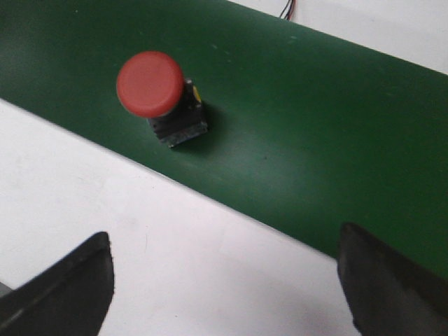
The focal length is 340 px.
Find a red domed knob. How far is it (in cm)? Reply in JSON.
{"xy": [150, 80], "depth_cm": 19.4}
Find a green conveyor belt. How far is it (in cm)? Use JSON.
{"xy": [327, 136], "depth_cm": 24.6}
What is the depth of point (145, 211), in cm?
32.5
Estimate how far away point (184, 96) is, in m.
0.215
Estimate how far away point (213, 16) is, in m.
0.276
